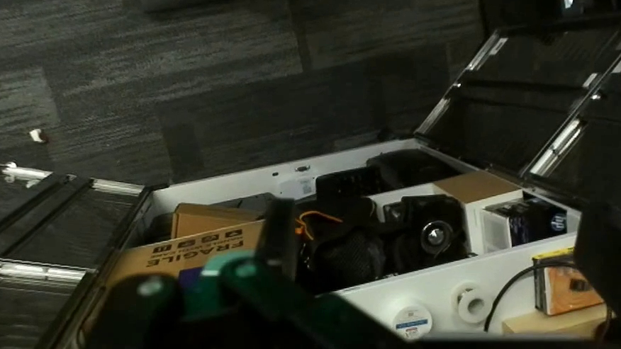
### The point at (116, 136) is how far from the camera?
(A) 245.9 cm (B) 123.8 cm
B

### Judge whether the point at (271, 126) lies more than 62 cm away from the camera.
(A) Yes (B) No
A

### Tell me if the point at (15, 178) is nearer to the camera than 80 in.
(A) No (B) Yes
B

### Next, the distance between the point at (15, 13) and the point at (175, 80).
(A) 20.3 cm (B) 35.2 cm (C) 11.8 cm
B

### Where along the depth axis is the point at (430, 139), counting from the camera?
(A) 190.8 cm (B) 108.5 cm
B

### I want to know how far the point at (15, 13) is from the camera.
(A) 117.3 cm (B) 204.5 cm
A

